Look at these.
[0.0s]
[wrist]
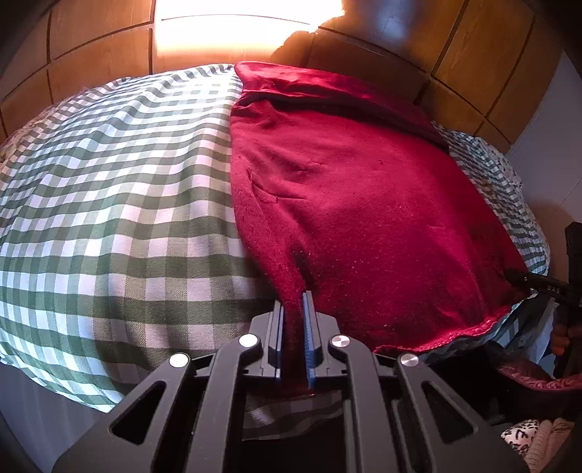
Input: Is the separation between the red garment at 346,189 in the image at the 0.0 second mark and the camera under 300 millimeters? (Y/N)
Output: Y
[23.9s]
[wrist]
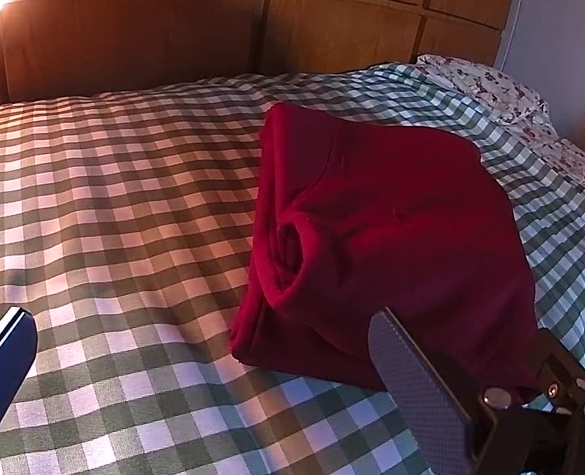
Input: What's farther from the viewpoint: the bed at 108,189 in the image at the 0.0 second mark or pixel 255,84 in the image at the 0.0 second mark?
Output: pixel 255,84 in the image at the 0.0 second mark
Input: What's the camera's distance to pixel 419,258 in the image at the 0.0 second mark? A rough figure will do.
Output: approximately 155 millimeters
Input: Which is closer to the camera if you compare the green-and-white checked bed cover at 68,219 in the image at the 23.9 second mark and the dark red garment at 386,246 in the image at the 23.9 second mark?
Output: the dark red garment
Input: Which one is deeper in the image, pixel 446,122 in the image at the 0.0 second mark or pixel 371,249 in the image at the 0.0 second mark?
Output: pixel 446,122 in the image at the 0.0 second mark
